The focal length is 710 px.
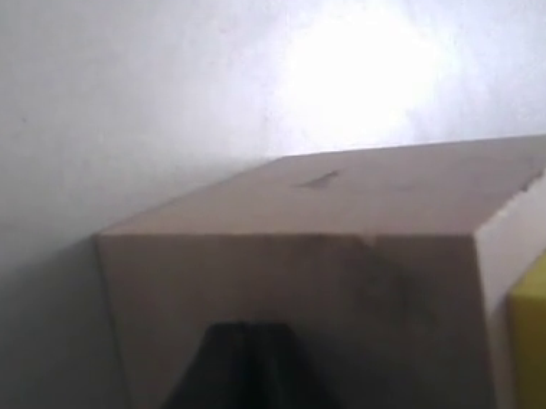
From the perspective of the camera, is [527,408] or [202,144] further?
[202,144]

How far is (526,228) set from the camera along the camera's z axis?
0.116 meters

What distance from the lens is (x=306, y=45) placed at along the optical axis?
22.1cm

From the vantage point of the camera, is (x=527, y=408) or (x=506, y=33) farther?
(x=506, y=33)

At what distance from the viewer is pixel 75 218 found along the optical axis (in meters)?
0.144

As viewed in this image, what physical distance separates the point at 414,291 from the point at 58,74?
0.084m

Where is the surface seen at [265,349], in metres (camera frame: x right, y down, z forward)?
(-0.001, 0.021, 0.105)

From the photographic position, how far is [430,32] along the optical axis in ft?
0.996

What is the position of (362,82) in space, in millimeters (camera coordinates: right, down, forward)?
(32, -43, 251)

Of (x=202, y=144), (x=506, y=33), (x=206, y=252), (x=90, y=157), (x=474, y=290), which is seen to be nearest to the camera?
(x=474, y=290)

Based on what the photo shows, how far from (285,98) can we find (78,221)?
3.41 inches

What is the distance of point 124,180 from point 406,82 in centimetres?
16.0

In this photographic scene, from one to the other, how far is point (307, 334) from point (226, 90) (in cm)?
9.0

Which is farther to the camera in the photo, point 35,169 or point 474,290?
point 35,169

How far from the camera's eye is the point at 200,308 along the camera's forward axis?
13.1cm

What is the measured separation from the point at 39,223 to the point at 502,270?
85mm

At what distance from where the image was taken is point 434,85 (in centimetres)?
30.6

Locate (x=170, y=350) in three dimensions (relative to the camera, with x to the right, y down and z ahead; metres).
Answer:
(-0.020, 0.029, 0.140)

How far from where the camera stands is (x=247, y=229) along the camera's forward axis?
0.122 metres

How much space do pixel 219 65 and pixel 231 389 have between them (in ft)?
0.363

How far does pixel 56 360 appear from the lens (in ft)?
0.457

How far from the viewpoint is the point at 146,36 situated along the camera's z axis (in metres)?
0.163

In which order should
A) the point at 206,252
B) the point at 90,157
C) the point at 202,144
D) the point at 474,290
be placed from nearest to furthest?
1. the point at 474,290
2. the point at 206,252
3. the point at 90,157
4. the point at 202,144
